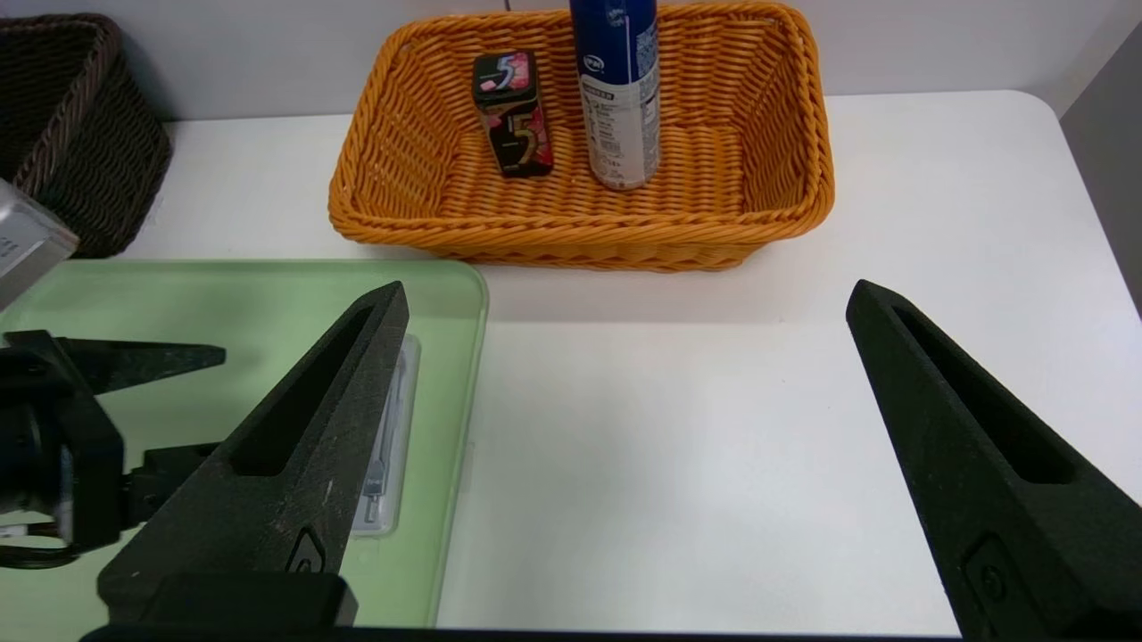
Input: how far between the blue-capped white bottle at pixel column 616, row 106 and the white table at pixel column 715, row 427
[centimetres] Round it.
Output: 20 cm
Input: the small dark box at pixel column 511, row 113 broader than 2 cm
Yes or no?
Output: Yes
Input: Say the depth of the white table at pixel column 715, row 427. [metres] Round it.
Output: 0.34 m
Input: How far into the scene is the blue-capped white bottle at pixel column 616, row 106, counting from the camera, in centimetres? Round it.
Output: 35 cm
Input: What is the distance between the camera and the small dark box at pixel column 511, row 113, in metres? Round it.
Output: 0.38 m
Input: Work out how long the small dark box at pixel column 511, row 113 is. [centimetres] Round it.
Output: 9 cm
